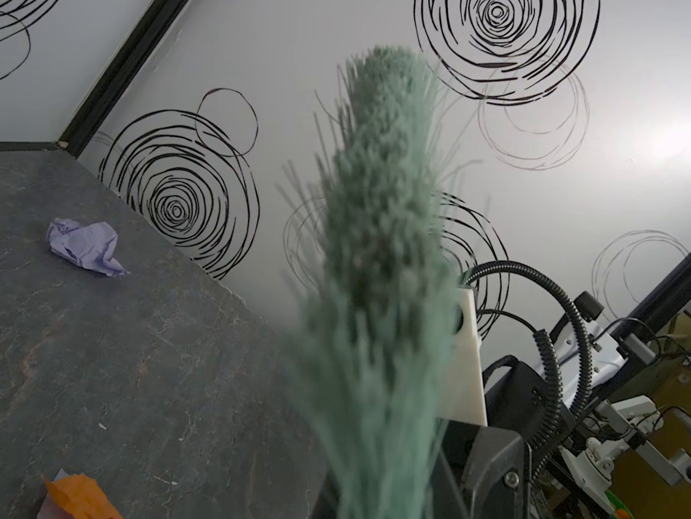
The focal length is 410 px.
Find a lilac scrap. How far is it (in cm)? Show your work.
Position in the image: (85, 246)
Endpoints: (85, 268), (90, 224)
Apparent span = sqrt((90 - 85)^2 + (268 - 224)^2) = 44 px
Physical span ≈ 5.5 cm
Depth = focal length * physical span / apparent span = 410 * 5.5 / 44 = 51.2 cm
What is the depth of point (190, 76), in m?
0.748
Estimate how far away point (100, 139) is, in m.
0.768
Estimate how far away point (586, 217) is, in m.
0.760
